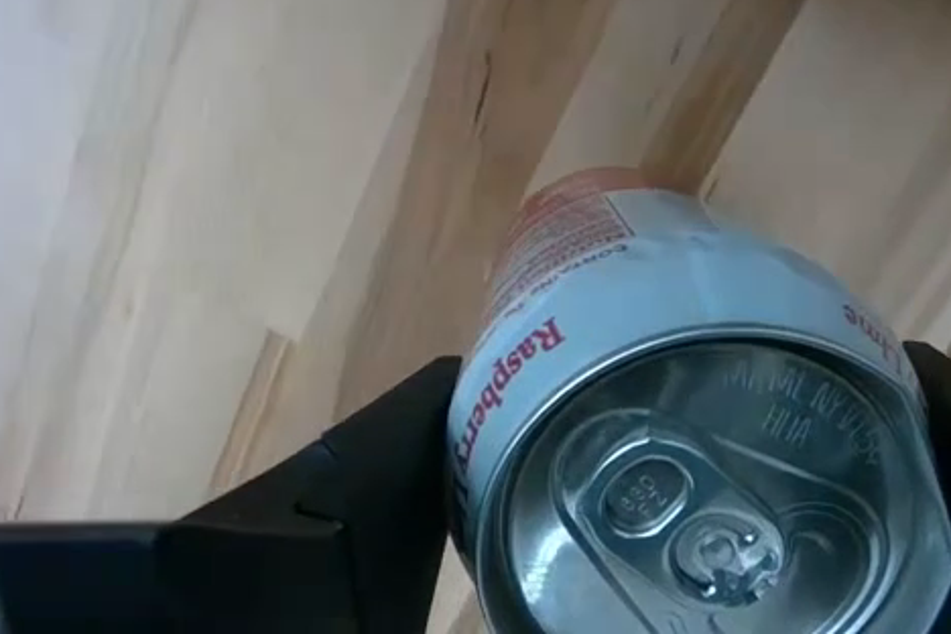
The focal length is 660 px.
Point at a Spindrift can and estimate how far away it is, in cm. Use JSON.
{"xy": [689, 452], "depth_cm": 7.3}
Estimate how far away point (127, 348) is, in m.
0.215
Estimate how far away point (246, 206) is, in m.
0.200
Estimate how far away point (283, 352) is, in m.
0.211
